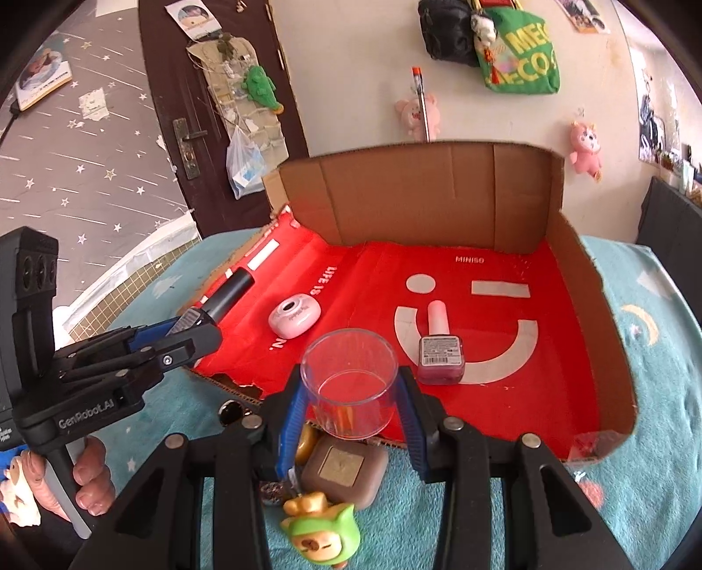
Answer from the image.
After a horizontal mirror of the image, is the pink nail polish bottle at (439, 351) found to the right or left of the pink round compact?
Left

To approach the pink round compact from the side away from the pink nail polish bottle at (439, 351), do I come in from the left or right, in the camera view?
Left

